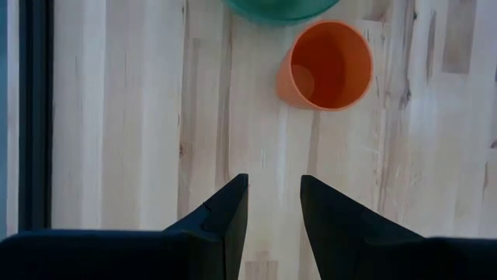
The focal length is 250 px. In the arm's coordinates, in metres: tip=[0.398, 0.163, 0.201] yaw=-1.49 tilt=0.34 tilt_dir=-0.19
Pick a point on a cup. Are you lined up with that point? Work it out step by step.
Cup: pixel (326, 65)
Spot straight below the gripper: (244, 154)
Gap right in the image ≈ 0.092 m
Gap up in the image ≈ 0.103 m
Image right, in the arm's axes = (cos(yaw), sin(yaw)) = (cos(-1.49), sin(-1.49)) = (0.081, -0.997)
Image up, in the arm's axes = (-sin(yaw), cos(yaw)) = (0.997, 0.081)
Move = gap right × image right + gap up × image up = 0.092 × (0.081, -0.997) + 0.103 × (0.997, 0.081) = (0.110, -0.083) m
Target = tip + move = (0.398, 0.163) + (0.110, -0.083) = (0.508, 0.080) m
Distance to move = √(0.110² + (-0.083)²) = 0.138 m
Lined up (within 0.02 m)? 0.138 ≥ 0.02, so no
